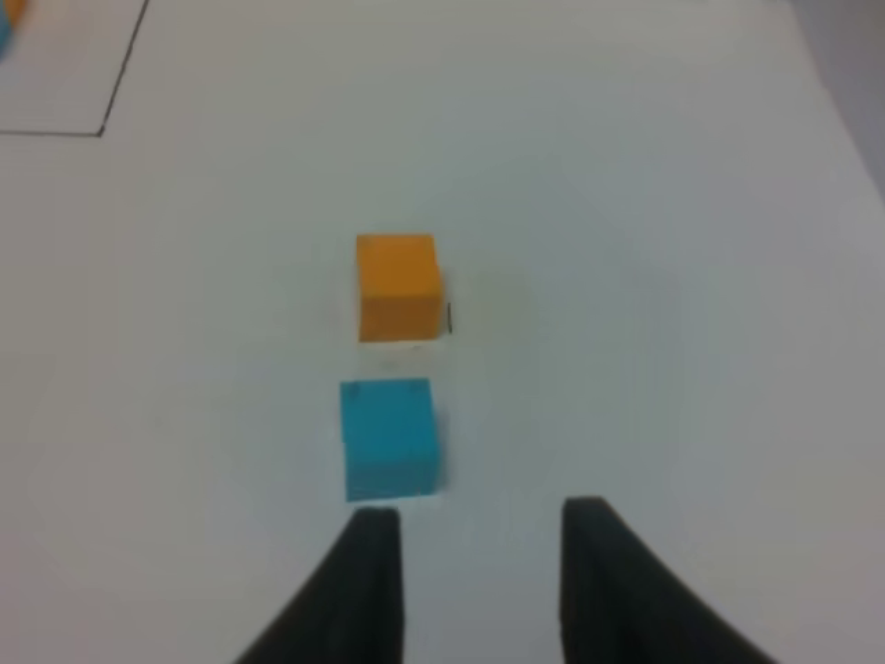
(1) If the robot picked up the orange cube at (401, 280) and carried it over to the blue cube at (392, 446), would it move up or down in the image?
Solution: down
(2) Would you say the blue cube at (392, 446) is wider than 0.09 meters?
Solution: nope
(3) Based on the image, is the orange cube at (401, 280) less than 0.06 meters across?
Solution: yep
